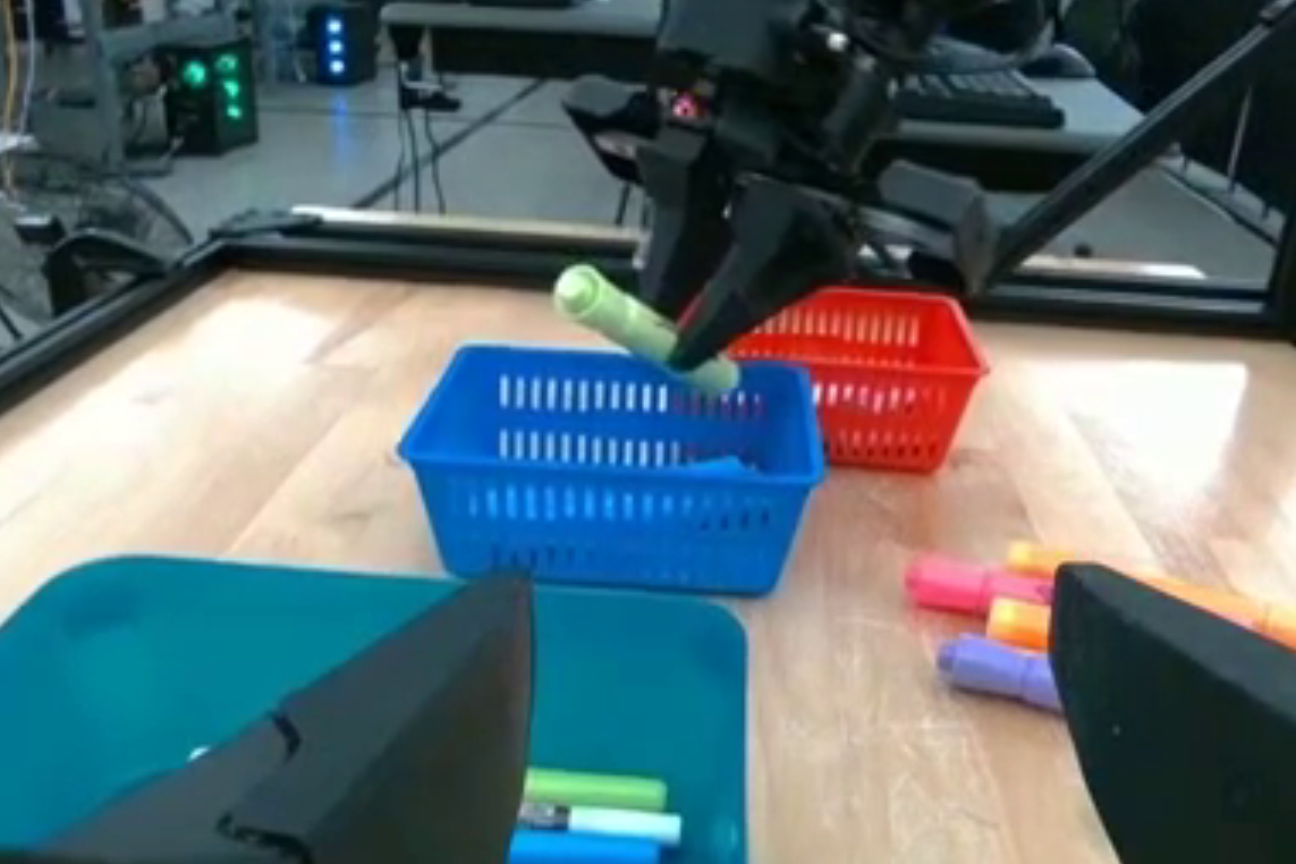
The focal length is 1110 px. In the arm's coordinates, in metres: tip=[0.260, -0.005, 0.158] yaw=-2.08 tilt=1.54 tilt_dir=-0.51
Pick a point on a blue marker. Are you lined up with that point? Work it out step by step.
Blue marker: pixel (549, 855)
Going straight down, the gripper lands: below the image
Offset right in the image ≈ -0.037 m
Offset up in the image ≈ 0.130 m
Image right, in the arm's axes = (cos(yaw), sin(yaw)) = (cos(-2.08), sin(-2.08)) = (-0.487, -0.873)
Image up, in the arm's axes = (-sin(yaw), cos(yaw)) = (0.873, -0.487)
Move = offset right × image right + offset up × image up = -0.037 × (-0.487, -0.873) + 0.130 × (0.873, -0.487) = (0.132, -0.031) m
Target = tip + move = (0.260, -0.005) + (0.132, -0.031) = (0.392, -0.036) m
Length of the move = √(0.132² + (-0.031)²) = 0.136 m
Lined up (within 0.02 m)? 0.136 ≥ 0.02, so no
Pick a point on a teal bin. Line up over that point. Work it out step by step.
Teal bin: pixel (154, 651)
Going straight down, the gripper lands: below the image
Offset right in the image ≈ -0.155 m
Offset up in the image ≈ 0.171 m
Image right, in the arm's axes = (cos(yaw), sin(yaw)) = (cos(-2.08), sin(-2.08)) = (-0.487, -0.873)
Image up, in the arm's axes = (-sin(yaw), cos(yaw)) = (0.873, -0.487)
Move = offset right × image right + offset up × image up = -0.155 × (-0.487, -0.873) + 0.171 × (0.873, -0.487) = (0.225, 0.052) m
Target = tip + move = (0.260, -0.005) + (0.225, 0.052) = (0.485, 0.047) m
Length of the move = √(0.225² + 0.052²) = 0.231 m
Lined up before the move (within 0.02 m)? 0.231 ≥ 0.02, so no
